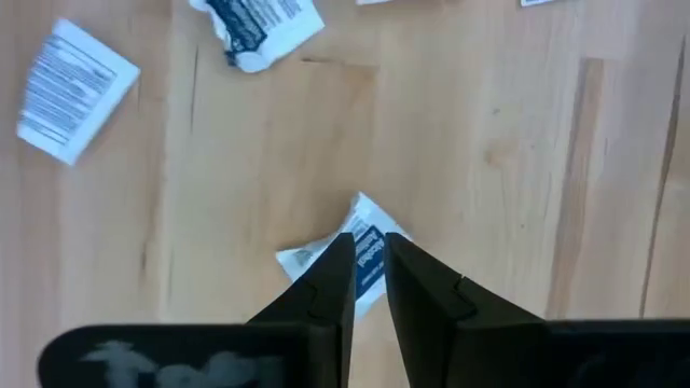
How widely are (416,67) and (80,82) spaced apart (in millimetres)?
139

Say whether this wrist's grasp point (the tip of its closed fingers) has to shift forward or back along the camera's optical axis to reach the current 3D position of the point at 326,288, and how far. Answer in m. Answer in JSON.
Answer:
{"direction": "back", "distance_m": 0.039}

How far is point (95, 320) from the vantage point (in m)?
0.16

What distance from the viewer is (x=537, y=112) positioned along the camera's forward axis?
15.3cm

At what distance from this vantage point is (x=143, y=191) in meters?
0.15

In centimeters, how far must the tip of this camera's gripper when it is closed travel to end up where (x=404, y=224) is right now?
5.0

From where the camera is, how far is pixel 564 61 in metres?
0.15

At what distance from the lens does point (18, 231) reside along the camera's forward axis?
0.15m

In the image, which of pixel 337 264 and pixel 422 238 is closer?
pixel 337 264

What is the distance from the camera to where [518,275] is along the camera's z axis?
0.522 feet

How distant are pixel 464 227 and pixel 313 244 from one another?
0.07 meters

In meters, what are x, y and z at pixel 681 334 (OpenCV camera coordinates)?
(0.034, 0.014, 0.035)

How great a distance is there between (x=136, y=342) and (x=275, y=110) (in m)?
0.13

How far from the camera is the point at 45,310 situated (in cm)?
15.6

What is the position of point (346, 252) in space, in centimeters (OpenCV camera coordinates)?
(0.1, 1.5, 9.0)

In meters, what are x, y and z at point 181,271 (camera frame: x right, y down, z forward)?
(-0.072, 0.035, 0.156)

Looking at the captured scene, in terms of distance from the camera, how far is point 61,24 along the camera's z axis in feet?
0.46

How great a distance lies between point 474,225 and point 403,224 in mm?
32

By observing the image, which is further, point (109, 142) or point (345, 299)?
point (109, 142)

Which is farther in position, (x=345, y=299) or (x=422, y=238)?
(x=422, y=238)

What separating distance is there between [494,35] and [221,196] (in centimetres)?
13.8

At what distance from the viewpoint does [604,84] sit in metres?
0.15

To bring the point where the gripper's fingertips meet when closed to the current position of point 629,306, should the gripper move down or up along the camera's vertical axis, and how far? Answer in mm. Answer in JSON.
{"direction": "down", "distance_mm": 35}

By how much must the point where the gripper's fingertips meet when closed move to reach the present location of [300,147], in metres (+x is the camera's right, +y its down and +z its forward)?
(-0.029, -0.038, 0.043)

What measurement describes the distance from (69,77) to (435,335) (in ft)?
0.54
